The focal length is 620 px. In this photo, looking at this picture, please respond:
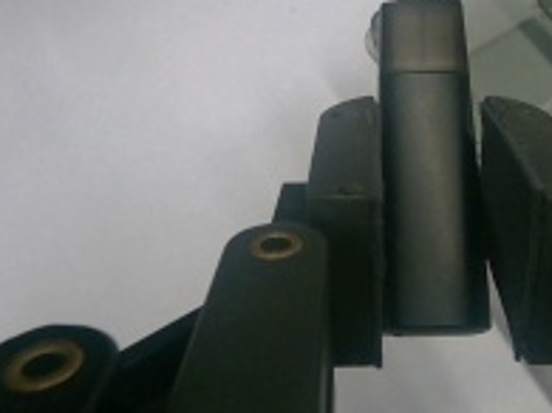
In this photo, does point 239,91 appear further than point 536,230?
Yes

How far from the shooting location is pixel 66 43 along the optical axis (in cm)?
23.7

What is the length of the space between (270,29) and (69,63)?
0.073m

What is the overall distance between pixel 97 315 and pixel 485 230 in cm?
13.3

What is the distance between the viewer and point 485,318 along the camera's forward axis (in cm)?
9.3

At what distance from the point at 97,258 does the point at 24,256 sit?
0.079ft

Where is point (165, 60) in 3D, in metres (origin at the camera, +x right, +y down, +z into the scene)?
(-0.038, -0.052, 0.224)

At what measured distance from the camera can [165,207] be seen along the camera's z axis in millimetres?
203

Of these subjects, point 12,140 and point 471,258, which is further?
point 12,140

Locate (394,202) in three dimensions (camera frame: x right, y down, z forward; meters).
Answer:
(0.020, -0.001, 0.100)

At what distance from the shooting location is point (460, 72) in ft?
0.352

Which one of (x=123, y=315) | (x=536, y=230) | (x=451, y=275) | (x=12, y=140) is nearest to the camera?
(x=536, y=230)

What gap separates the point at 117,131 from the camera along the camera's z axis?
21.8cm

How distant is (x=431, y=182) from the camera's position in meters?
0.099

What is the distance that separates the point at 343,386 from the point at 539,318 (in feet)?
0.326

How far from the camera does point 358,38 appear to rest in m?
0.210

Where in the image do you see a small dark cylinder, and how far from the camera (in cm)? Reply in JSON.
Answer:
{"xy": [434, 176], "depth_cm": 10.0}

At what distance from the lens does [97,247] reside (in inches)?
8.00
